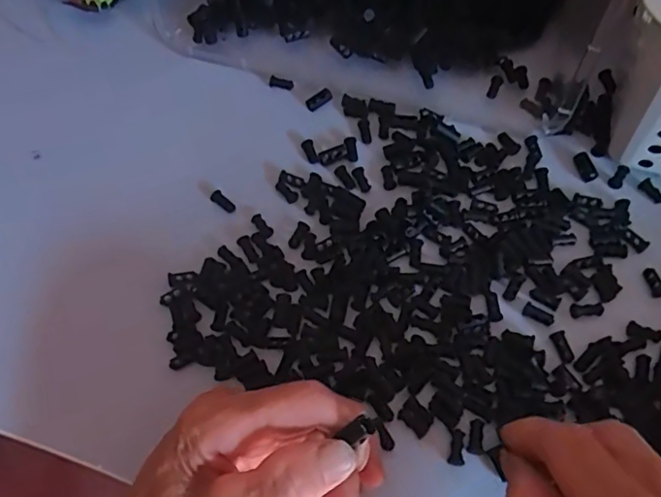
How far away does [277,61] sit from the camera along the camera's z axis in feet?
1.310

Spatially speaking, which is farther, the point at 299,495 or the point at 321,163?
the point at 321,163

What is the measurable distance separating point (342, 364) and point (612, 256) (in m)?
0.166

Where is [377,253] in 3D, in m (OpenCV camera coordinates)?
(0.028, 0.003, 0.323)

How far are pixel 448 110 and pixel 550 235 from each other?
110 millimetres

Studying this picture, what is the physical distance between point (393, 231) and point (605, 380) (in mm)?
136

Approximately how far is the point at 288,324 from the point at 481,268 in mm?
114

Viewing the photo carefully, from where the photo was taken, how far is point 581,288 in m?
0.308

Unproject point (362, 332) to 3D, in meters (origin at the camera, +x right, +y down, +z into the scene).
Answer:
(0.018, 0.046, 0.300)

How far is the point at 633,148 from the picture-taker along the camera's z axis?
326 mm

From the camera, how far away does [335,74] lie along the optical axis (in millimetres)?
387

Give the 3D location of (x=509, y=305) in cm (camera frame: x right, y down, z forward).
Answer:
(9.9, 3.1, 30.6)

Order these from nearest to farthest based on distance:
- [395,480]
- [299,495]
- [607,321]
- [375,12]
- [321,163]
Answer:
[299,495]
[395,480]
[607,321]
[321,163]
[375,12]

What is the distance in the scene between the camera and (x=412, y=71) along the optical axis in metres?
0.381

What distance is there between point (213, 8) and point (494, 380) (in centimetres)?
32.6

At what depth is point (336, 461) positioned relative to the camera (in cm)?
20.8

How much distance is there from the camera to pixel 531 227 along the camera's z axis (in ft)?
1.073

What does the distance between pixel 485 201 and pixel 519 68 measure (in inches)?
4.24

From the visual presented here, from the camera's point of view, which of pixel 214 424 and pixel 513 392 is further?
pixel 513 392

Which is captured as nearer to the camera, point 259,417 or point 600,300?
point 259,417

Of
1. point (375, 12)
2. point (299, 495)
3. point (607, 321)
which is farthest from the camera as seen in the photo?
point (375, 12)

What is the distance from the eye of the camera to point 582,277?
311 millimetres

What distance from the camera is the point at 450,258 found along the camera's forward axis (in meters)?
0.319
